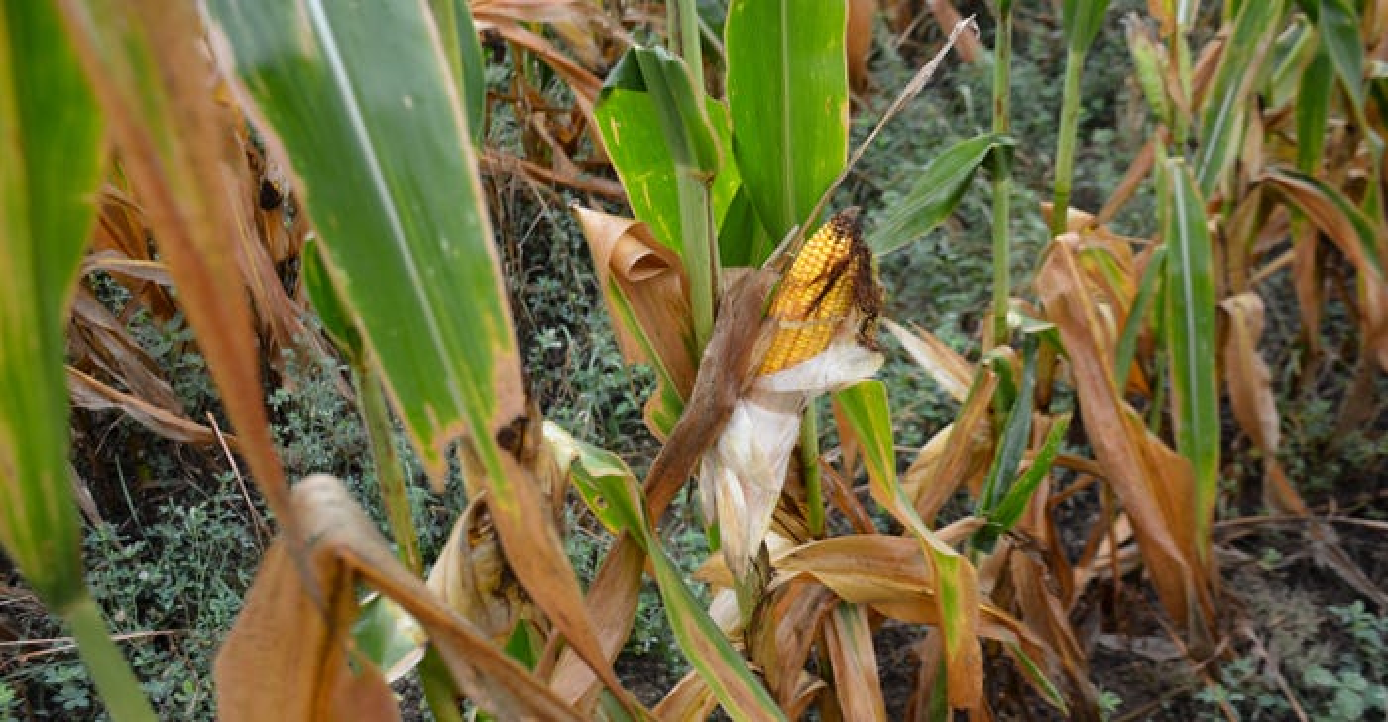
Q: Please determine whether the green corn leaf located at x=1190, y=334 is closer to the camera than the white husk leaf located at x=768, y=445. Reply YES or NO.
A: NO
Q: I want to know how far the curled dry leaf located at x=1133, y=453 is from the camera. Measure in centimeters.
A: About 146.3 cm.
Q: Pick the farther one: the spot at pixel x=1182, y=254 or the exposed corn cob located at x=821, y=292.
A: The spot at pixel x=1182, y=254 is further away.
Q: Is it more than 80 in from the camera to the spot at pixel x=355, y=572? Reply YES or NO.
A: NO
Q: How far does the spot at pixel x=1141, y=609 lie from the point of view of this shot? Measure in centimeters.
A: Around 174.2 cm.
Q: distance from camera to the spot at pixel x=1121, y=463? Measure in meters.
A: About 1.465 m.
